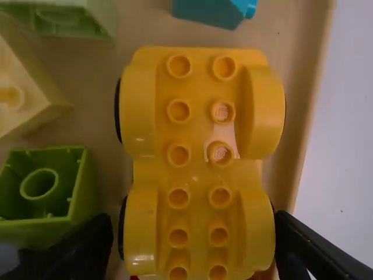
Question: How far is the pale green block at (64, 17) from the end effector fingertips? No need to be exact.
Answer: Approx. 0.09 metres.

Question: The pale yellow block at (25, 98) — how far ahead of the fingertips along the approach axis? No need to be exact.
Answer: Approx. 0.01 metres.

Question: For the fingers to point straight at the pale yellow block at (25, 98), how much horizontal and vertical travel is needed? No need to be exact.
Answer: 0.06 metres to the left; 0.05 metres up.

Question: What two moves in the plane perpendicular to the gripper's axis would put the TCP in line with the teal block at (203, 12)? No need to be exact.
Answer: 0.00 metres to the right; 0.08 metres up.

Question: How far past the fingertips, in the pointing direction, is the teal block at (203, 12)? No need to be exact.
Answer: Approx. 0.04 metres.

